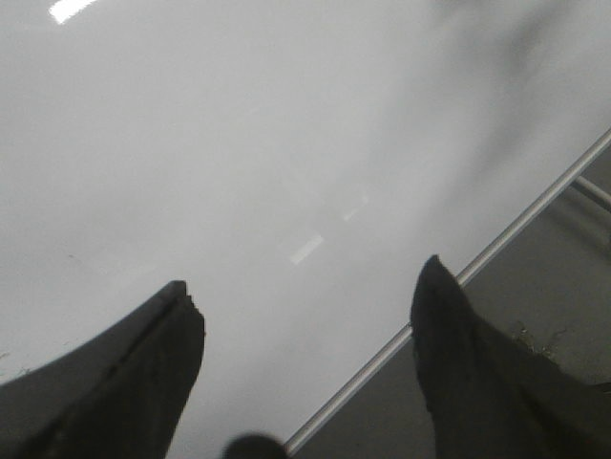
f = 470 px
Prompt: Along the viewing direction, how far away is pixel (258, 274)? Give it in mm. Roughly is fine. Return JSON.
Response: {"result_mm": 363}

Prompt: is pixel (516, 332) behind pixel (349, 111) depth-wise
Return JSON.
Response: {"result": true}

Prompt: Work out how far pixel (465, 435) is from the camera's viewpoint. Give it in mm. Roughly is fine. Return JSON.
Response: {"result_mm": 87}

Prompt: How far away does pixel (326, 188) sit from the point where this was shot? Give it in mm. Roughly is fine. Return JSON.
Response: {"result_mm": 370}

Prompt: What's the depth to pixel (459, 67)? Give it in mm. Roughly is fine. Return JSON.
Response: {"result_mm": 394}

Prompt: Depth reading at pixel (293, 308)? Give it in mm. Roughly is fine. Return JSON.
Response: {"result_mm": 384}

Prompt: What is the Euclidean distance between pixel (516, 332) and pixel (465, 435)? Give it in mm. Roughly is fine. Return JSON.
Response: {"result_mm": 1044}

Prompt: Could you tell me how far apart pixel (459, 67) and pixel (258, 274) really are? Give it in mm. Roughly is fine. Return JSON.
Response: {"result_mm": 238}

